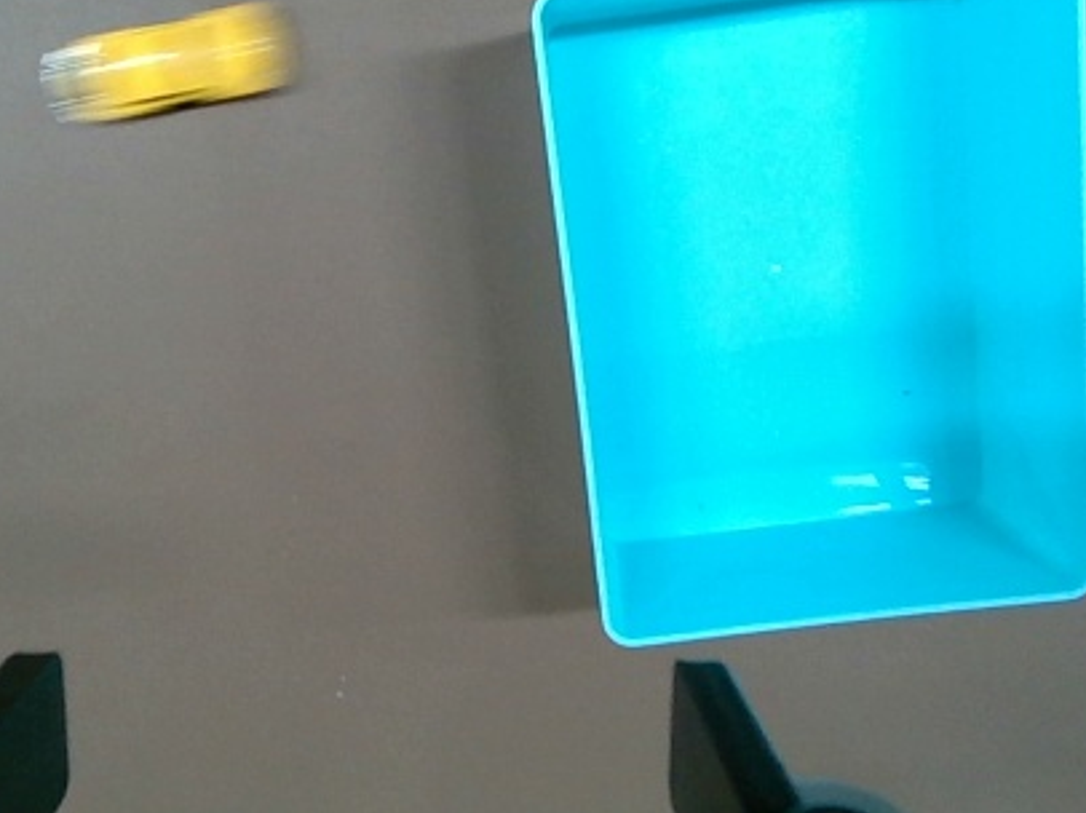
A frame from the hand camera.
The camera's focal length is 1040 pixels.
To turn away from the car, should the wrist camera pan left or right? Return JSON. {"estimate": "right"}
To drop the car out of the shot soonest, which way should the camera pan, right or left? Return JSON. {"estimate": "right"}
